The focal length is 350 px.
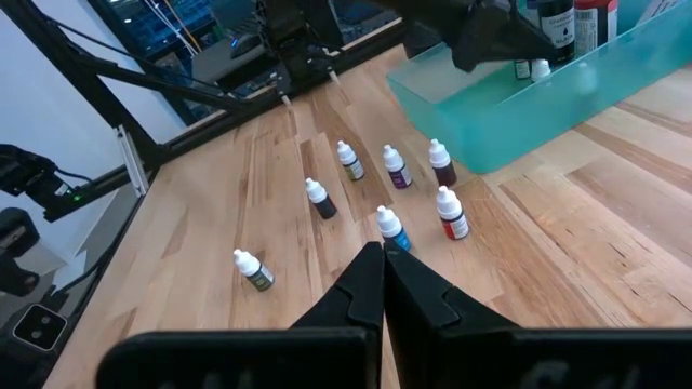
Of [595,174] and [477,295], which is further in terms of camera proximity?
[595,174]

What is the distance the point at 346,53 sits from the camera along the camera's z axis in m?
0.738

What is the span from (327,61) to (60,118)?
2.369 metres

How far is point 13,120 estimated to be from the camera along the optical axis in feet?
6.536

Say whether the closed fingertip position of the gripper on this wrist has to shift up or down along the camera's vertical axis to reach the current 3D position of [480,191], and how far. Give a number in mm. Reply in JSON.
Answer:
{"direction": "up", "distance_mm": 22}

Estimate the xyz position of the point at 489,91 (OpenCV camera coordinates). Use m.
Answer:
(0.173, -0.132, 0.439)

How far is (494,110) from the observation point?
30.0 cm

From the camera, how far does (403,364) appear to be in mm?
78

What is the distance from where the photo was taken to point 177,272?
0.416m

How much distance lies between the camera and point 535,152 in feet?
1.058

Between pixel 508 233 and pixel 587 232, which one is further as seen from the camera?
pixel 508 233

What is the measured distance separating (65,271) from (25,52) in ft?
7.874

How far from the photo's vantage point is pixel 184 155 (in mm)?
748

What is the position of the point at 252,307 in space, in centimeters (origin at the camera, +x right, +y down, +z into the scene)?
(-9.2, 10.4, 32.4)

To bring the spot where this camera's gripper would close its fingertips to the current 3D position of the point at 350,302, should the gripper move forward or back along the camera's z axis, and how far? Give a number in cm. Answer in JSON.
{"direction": "back", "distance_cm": 4.3}

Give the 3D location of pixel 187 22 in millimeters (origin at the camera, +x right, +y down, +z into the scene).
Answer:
(-1567, -1656, 3310)

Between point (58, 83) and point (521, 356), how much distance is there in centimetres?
302.3

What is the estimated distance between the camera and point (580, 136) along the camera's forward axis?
0.314m

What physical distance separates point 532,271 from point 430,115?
18.2 centimetres

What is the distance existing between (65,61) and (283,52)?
0.374 m

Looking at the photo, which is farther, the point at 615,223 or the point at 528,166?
the point at 528,166

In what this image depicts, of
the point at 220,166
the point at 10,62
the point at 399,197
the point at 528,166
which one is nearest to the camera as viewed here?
the point at 528,166

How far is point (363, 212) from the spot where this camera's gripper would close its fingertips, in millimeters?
251

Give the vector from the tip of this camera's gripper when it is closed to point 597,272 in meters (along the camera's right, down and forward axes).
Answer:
(0.147, 0.031, 0.113)

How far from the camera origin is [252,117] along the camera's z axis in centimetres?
73.7

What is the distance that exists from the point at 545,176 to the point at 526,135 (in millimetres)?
47

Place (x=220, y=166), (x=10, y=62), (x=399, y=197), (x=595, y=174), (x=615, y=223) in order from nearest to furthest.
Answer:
1. (x=615, y=223)
2. (x=595, y=174)
3. (x=399, y=197)
4. (x=220, y=166)
5. (x=10, y=62)
